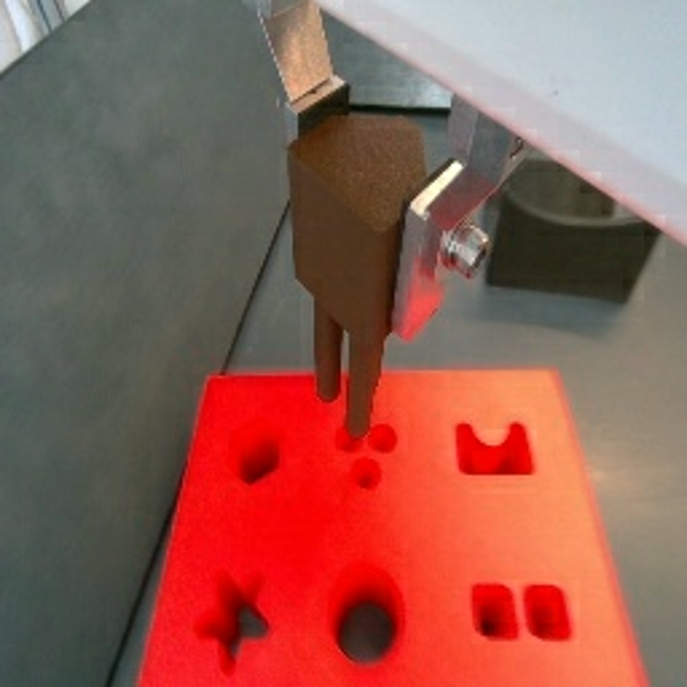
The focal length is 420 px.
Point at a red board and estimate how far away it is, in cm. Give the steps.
Pixel: (465, 513)
Endpoints: (175, 528), (599, 528)
Apparent span = 599 - 175 = 424 px
Actual span ~ 22.9 cm
Depth = focal length * actual span / apparent span = 420 * 22.9 / 424 = 22.7 cm
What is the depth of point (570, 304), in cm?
36.4
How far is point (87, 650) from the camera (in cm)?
23.6
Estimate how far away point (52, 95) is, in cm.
30.1
